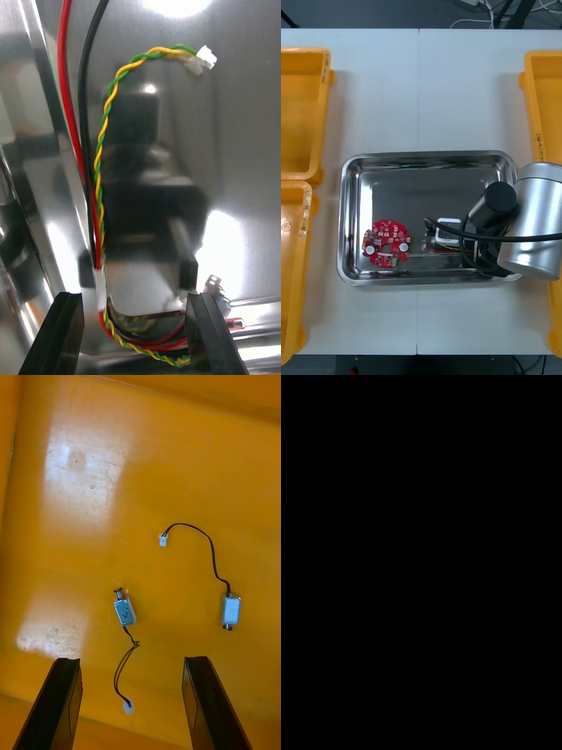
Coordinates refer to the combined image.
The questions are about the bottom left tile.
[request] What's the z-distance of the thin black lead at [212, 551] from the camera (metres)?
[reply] 0.167 m
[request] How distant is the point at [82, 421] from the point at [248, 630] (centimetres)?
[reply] 19.6 cm
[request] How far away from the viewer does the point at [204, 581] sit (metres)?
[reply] 0.173 m
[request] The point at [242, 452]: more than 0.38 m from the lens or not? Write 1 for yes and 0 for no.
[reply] 0
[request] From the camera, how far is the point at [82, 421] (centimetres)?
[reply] 15.6 cm
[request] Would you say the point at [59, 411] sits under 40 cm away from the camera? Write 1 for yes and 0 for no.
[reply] 1
